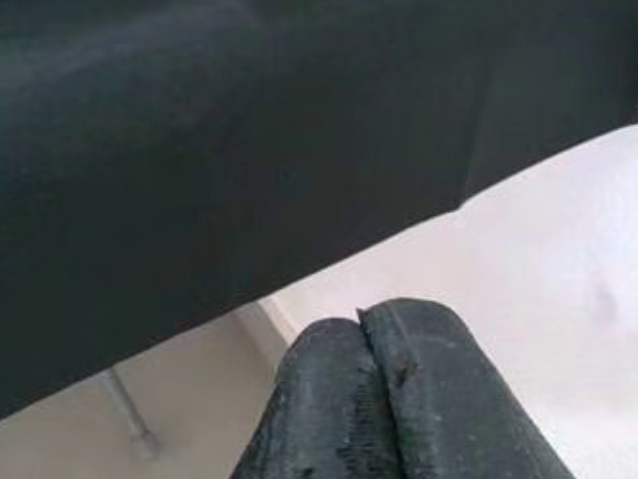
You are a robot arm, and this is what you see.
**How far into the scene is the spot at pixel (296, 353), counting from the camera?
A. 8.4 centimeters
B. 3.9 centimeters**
A

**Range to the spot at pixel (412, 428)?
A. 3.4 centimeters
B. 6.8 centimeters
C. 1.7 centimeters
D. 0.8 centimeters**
B

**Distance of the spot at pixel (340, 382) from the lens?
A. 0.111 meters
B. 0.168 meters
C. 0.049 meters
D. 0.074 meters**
D

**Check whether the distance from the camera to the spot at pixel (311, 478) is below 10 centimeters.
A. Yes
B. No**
A

